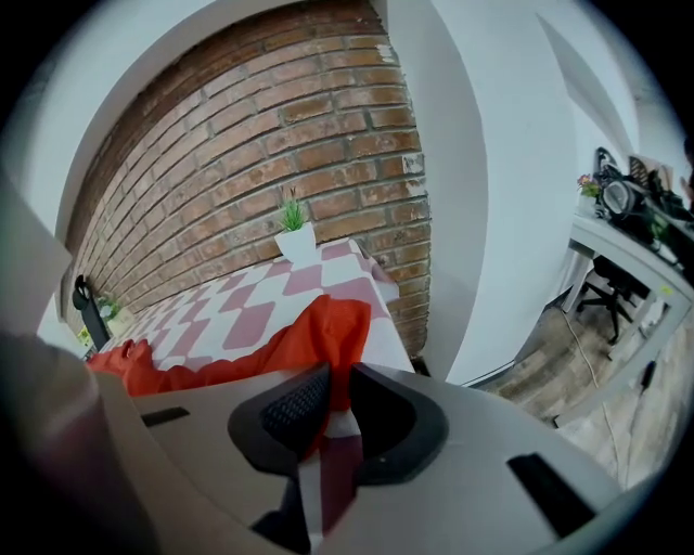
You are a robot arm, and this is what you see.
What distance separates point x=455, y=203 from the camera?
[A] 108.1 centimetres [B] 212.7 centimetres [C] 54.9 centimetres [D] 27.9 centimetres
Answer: D
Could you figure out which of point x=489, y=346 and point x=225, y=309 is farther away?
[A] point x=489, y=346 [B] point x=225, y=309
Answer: A
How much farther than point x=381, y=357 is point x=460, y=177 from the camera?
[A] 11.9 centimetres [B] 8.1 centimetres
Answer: A
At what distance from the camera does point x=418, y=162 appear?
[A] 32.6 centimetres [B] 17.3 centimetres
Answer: A
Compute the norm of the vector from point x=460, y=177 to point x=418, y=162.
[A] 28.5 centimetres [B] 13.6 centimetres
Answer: B
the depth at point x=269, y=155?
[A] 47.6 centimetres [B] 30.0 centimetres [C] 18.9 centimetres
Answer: B
